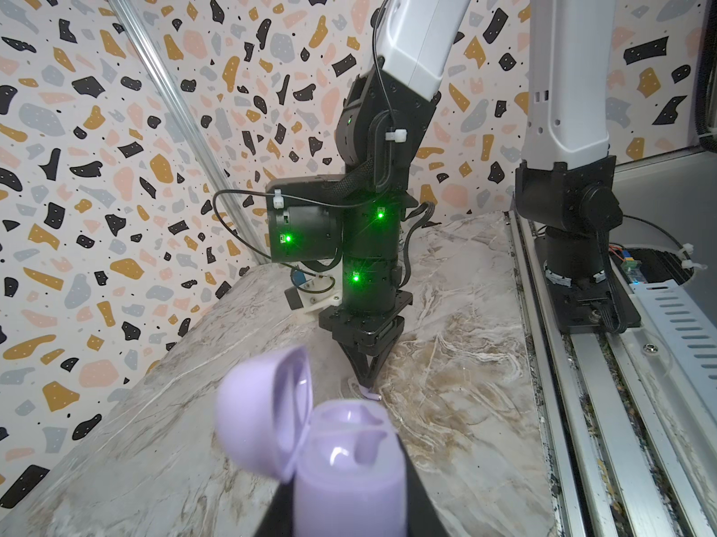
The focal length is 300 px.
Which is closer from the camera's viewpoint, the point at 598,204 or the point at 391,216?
the point at 391,216

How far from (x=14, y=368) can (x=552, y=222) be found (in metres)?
0.809

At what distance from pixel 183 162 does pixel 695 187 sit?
3.365ft

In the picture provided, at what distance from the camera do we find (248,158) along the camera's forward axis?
33.06 inches

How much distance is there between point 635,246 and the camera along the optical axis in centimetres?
41.5

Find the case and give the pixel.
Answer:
(345, 459)

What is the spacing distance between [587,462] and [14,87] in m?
0.951

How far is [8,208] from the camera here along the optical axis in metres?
0.493

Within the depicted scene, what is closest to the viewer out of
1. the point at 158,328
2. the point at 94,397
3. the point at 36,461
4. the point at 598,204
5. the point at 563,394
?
the point at 563,394

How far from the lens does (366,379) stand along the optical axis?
34.6 cm

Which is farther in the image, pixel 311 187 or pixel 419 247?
pixel 419 247

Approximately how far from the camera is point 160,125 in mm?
756

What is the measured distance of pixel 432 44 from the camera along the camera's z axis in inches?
9.39

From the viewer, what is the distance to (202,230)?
820mm

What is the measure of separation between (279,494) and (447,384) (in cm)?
30.4

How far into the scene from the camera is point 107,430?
0.499 m

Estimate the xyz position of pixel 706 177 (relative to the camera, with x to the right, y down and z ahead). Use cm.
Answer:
(52.0, -12.7, 48.1)

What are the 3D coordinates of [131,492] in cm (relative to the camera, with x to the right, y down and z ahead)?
(-29.5, 27.2, 36.8)
